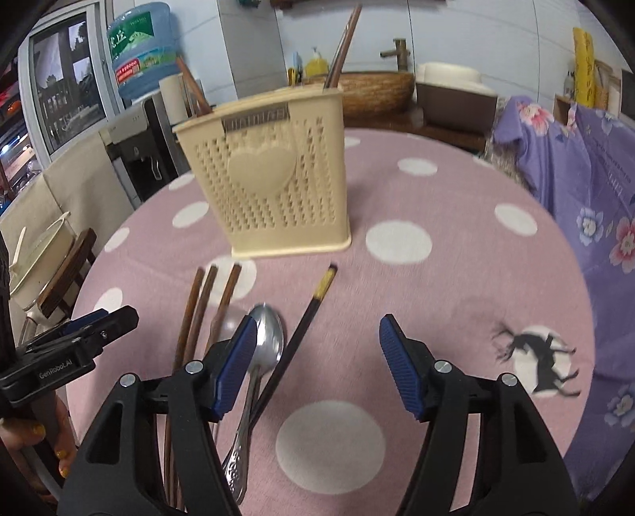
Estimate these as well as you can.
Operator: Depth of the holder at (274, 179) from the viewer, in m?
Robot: I'd estimate 0.195 m.
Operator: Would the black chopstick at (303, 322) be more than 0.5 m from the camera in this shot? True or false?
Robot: False.
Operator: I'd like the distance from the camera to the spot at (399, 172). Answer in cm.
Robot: The camera is 36.3 cm from the spot at (399, 172).
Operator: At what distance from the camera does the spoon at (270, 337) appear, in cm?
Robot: About 17.8 cm from the camera.
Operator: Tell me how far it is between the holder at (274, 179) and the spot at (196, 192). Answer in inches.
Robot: 12.1 in or so.
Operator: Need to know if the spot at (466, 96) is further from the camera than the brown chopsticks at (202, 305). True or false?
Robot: True.
